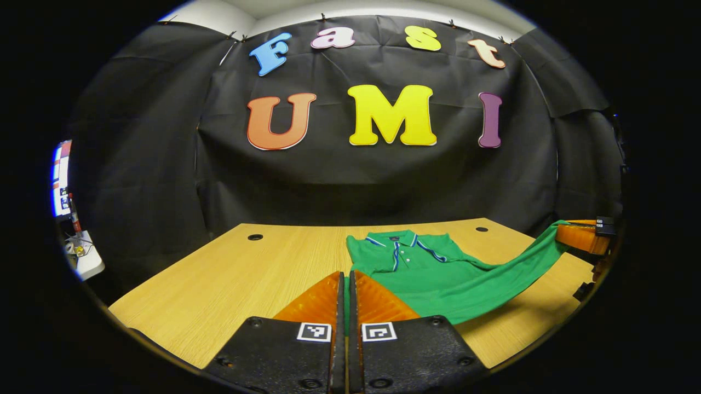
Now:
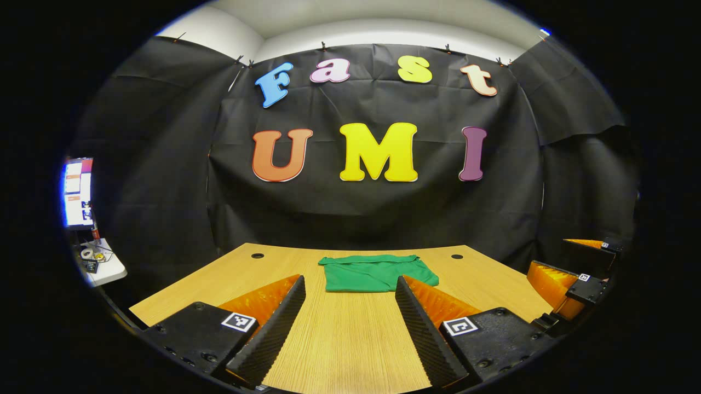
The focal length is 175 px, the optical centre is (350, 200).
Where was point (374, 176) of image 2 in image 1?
[389, 139]
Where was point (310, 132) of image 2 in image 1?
[313, 96]
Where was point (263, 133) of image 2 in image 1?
[259, 100]
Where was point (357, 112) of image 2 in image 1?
[367, 74]
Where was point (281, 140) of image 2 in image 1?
[280, 105]
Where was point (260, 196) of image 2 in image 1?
[256, 168]
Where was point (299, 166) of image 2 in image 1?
[302, 131]
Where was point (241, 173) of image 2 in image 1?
[234, 144]
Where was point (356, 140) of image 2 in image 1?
[366, 102]
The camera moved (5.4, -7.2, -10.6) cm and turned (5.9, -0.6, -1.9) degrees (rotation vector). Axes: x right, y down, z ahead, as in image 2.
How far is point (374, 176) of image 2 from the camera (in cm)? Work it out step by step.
Match in image 1: (389, 139)
Lens distortion: too large to triangulate
Estimated depth: about 72.4 cm
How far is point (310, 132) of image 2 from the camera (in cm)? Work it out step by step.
Match in image 1: (313, 96)
Lens distortion: too large to triangulate
Estimated depth: about 71.5 cm
